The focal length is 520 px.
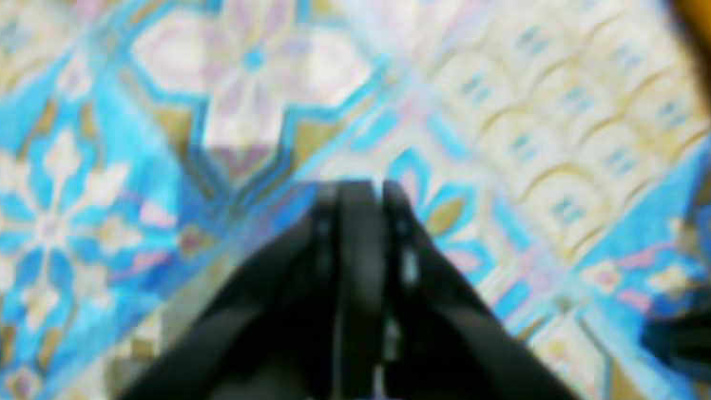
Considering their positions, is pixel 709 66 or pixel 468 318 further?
pixel 709 66

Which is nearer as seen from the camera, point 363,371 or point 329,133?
point 363,371

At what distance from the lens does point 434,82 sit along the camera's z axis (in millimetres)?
200

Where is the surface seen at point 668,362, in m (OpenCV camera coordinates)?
(0.115, 0.060, 0.182)

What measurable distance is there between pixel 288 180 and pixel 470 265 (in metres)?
0.074

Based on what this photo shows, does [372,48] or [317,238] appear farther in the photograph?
[372,48]

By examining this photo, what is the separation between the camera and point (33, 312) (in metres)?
0.176

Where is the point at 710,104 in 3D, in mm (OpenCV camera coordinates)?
(140, -37, 204)

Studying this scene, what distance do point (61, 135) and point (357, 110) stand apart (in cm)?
10.7

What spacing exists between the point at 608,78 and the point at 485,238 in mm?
81

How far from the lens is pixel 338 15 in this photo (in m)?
0.202

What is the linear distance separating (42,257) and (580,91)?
0.207 meters

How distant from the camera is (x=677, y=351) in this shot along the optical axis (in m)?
0.176

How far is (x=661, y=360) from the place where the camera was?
184 mm

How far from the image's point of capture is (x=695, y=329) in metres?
0.173

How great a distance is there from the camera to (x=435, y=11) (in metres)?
0.205

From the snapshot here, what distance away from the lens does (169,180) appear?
0.615 ft

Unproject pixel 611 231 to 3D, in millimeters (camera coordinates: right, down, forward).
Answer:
(96, 12, 192)

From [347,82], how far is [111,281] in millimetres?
111

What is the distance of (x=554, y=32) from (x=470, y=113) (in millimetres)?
47

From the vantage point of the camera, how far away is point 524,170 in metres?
0.195
